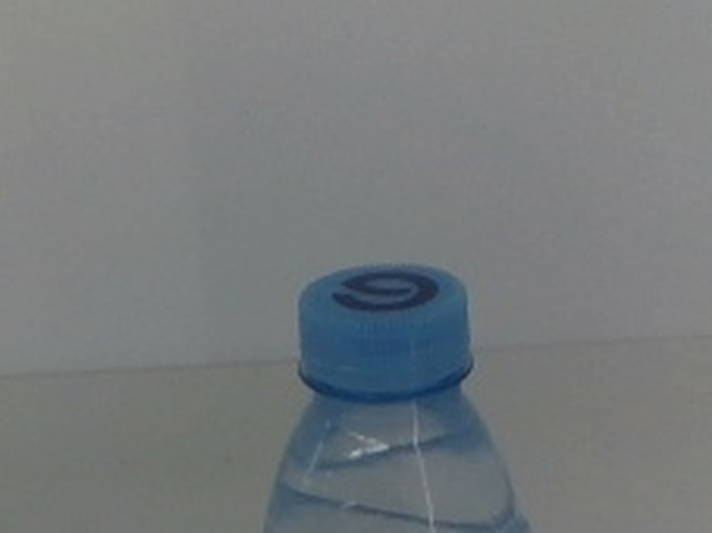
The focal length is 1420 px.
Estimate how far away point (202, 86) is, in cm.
59.3
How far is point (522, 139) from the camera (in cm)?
60.0
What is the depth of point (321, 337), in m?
0.250
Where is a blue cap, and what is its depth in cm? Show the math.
Position in the image: (381, 311)
Endpoints: (302, 333), (465, 333)
Size in pixels = 465 - 302 = 163 px
Real size ≈ 2.9 cm
Distance from the camera = focal length * real size / size in pixels = 1420 * 2.9 / 163 = 25.3 cm
